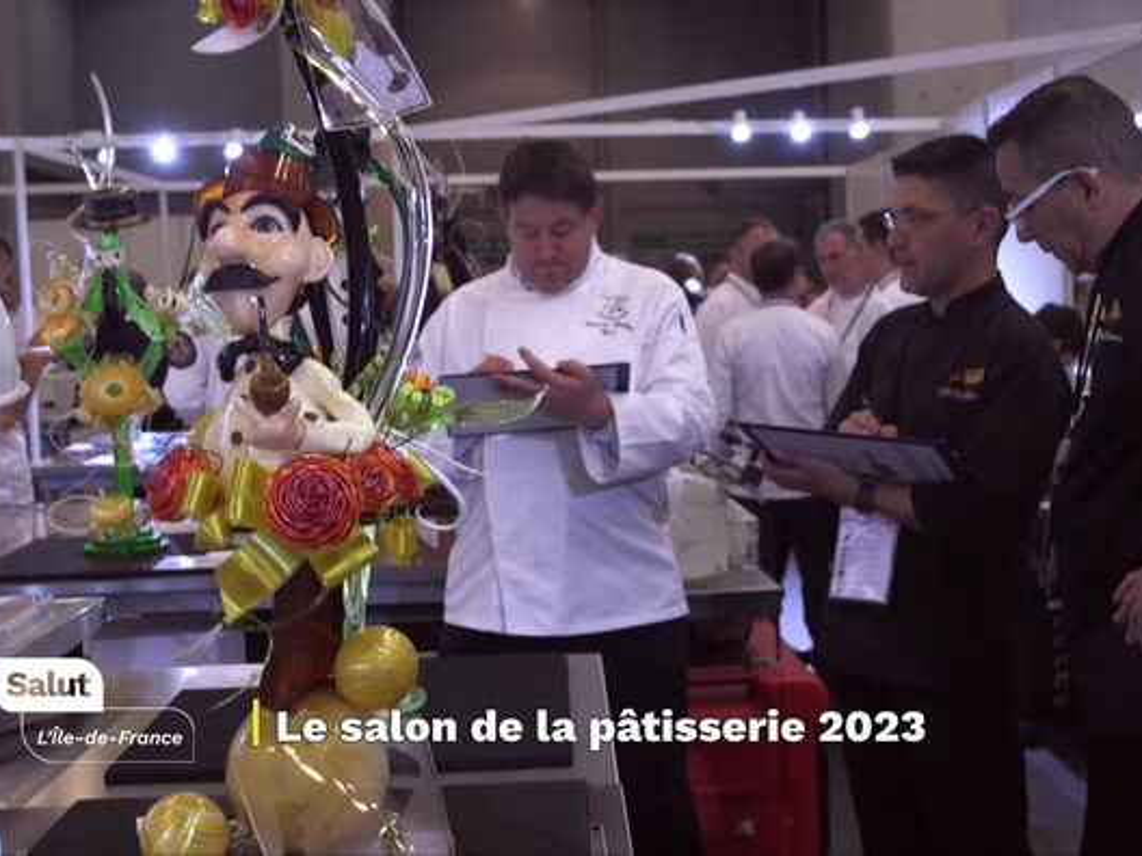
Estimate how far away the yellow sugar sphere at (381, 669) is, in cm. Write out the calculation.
Opposite edges: (375, 625), (375, 712)
Physical size ≈ 6.1 cm
Size in the image = 712 - 625 = 87 px
Focal length ≈ 1460 px
Depth = focal length · physical size / size in the image = 1460 · 6.1 / 87 = 102.4 cm
